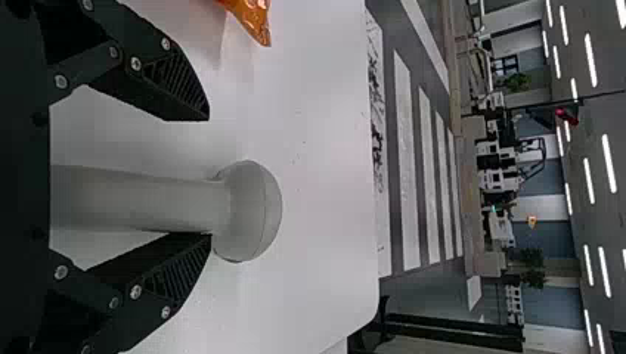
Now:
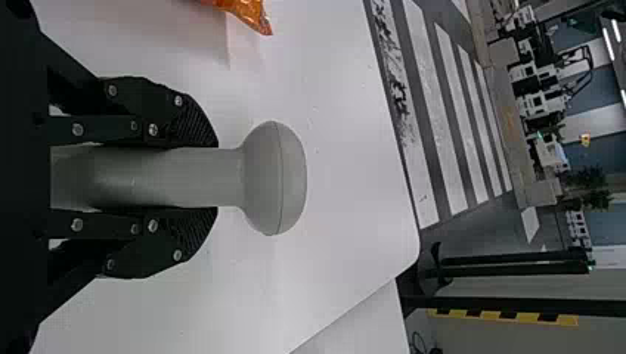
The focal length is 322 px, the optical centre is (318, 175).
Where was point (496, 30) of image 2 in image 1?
[470, 106]
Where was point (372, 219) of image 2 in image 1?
[338, 268]
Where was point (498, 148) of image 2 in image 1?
[456, 213]
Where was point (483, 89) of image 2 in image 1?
[451, 156]
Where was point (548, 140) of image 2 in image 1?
[500, 215]
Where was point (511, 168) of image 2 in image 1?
[464, 235]
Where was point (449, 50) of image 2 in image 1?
[427, 114]
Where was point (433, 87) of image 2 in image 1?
[407, 144]
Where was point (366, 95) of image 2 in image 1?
[354, 140]
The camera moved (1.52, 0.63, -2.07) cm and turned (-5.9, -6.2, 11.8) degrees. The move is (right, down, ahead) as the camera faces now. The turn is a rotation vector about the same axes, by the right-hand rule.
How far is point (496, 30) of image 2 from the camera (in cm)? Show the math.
Match in image 1: (470, 106)
Lens distortion: small
Without the rotation = (470, 106) rotated by (5.9, 6.2, -11.8) degrees = (498, 29)
Disparity in x = 498 - 496 = 2 px, too small to triangulate
Depth by eye ≈ 591.5 cm
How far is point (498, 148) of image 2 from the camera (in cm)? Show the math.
Match in image 1: (456, 213)
Lens distortion: small
Without the rotation = (456, 213) rotated by (5.9, 6.2, -11.8) degrees = (501, 147)
Disparity in x = 501 - 498 = 3 px, too small to triangulate
Depth by eye ≈ 521.7 cm
